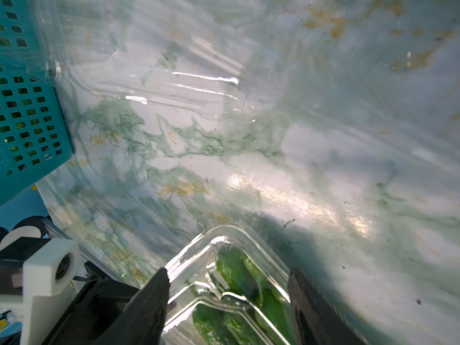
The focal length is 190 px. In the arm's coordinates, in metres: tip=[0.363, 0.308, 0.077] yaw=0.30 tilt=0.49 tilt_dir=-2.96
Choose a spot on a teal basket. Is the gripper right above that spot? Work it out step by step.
Teal basket: at (2, 137)
Spot straight below the gripper: (262, 209)
Error right in the image ~ -0.266 m
Error up in the image ~ 0.031 m
Image right, in the arm's axes = (cos(yaw), sin(yaw)) = (cos(0.30), sin(0.30)) = (0.955, 0.296)
Image up, in the arm's axes = (-sin(yaw), cos(yaw)) = (-0.296, 0.955)
Move = error right * image right + error up * image up = -0.266 * (0.955, 0.296) + 0.031 * (-0.296, 0.955) = (-0.263, -0.049) m
Target = tip + move = (0.363, 0.308) + (-0.263, -0.049) = (0.100, 0.259) m
Length of the move = sqrt((-0.263)**2 + (-0.049)**2) = 0.268 m
Lined up (within 0.02 m)? 0.268 >= 0.02, so no
